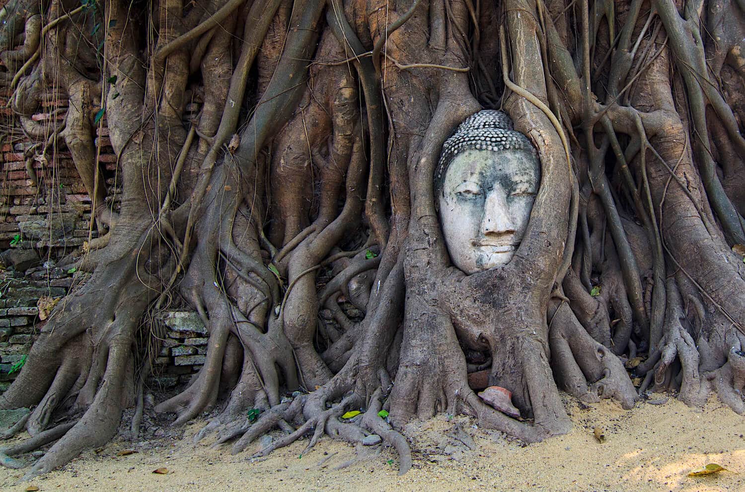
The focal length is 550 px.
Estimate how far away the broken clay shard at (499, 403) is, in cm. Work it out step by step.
Edge pixels: (478, 392), (520, 418)
True span ≈ 25.2 cm
Span in pixels = √((520 - 478)² + (418 - 392)²) = 49 px
Depth = focal length · true span / span in pixels = 550 · 25.2 / 49 = 282.9 cm
